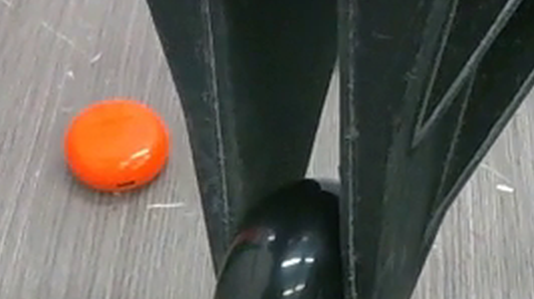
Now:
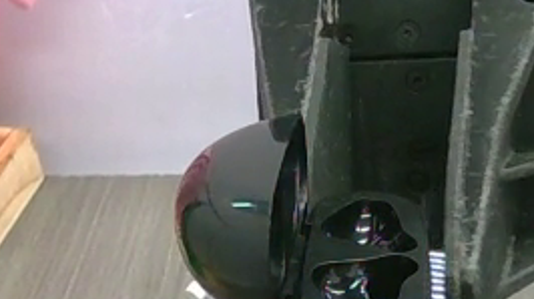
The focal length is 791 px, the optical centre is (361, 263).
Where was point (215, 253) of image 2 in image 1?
moved
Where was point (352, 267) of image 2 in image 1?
moved
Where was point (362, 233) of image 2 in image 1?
moved
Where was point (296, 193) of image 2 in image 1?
moved
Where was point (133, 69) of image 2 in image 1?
out of view
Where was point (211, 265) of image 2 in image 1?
moved
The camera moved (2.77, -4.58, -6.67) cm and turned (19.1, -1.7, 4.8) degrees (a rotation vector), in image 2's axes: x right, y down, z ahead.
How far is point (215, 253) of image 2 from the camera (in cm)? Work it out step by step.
Same point in image 1: it moved, so can't triangulate
Depth by eye ≈ 10.9 cm
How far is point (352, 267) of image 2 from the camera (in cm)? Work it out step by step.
Same point in image 1: it moved, so can't triangulate
Depth by eye ≈ 12.1 cm
